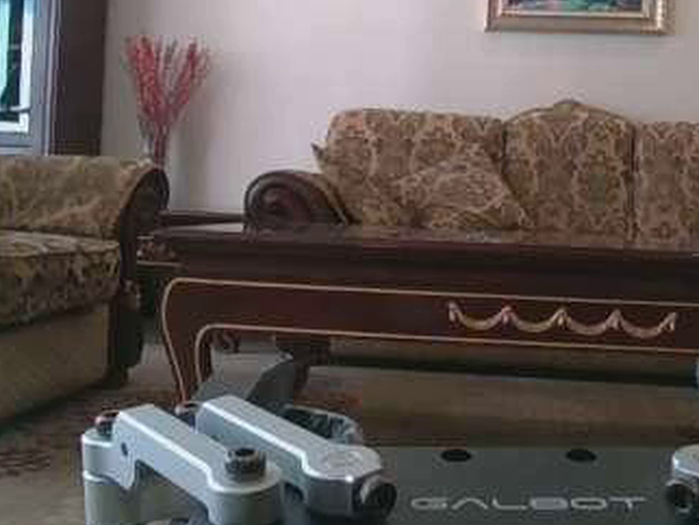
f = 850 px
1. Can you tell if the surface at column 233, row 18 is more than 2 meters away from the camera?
Yes
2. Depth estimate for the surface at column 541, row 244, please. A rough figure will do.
About 1.7 meters
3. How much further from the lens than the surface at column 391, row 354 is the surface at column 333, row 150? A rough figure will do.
About 0.7 meters
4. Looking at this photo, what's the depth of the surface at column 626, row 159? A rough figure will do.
About 3.3 meters
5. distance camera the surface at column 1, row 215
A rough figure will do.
About 2.5 meters
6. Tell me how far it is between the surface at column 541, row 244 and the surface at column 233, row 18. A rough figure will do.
About 2.7 meters
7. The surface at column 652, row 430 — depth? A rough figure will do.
About 2.2 meters
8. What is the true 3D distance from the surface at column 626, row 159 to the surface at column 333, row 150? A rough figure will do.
About 1.2 meters
